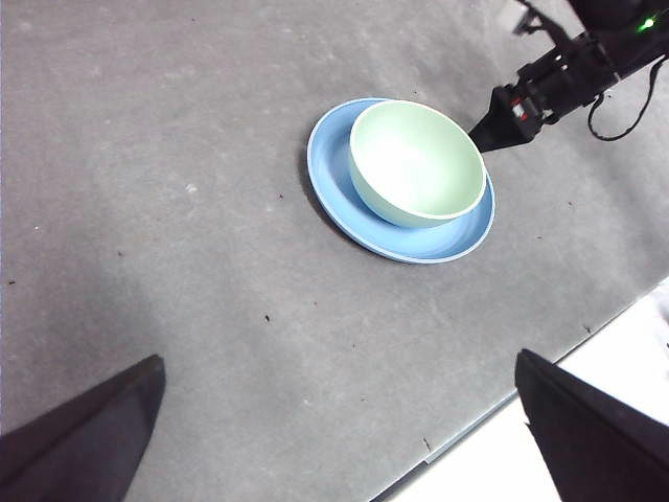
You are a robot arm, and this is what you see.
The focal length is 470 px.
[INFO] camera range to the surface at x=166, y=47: 0.49 m
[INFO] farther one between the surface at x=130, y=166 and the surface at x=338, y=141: The surface at x=338, y=141
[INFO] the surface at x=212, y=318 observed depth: 0.37 m
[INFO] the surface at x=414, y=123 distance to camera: 0.49 m
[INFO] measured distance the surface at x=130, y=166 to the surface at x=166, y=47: 0.16 m
